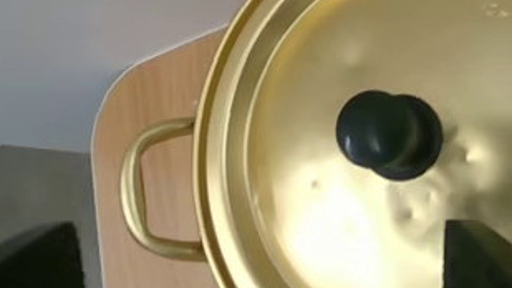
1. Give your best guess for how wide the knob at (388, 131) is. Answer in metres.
Looks like 0.033m.
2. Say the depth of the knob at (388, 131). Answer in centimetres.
19.0cm from the camera.
